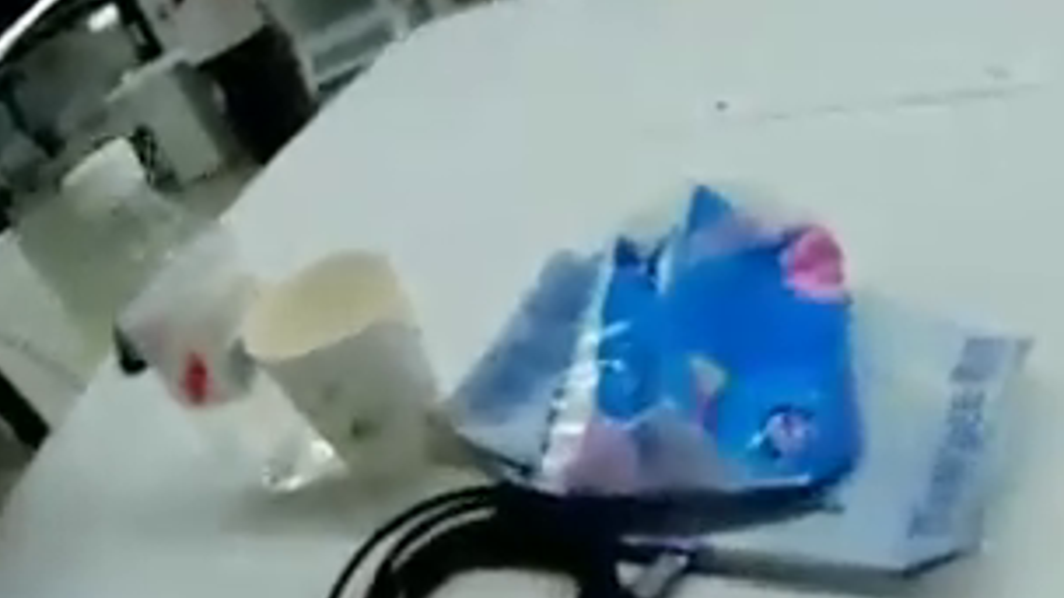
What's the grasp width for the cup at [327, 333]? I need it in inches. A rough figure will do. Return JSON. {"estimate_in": 2}
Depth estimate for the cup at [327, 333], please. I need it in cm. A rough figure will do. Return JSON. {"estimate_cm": 28}
